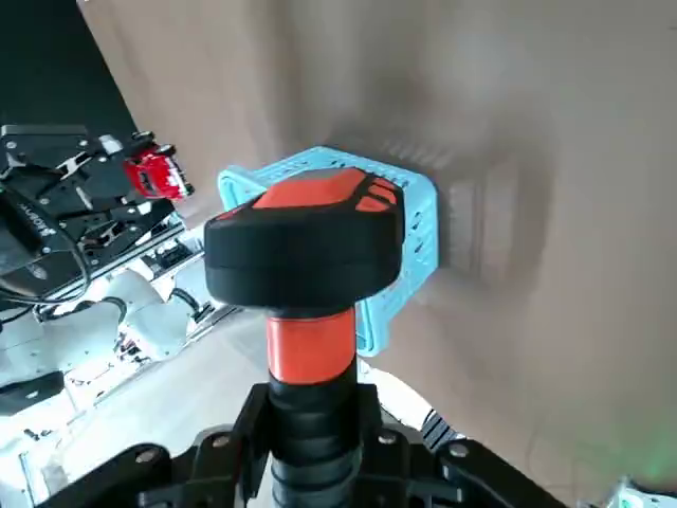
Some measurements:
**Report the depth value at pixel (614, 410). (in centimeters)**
That's 53.7 centimeters.

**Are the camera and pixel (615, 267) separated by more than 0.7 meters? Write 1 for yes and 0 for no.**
0

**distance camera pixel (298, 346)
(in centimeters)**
The depth is 13.7 centimeters.

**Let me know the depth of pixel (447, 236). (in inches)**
It's 23.5 inches away.

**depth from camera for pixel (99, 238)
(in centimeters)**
That's 33.2 centimeters.

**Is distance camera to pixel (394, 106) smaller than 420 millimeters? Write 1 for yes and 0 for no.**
0

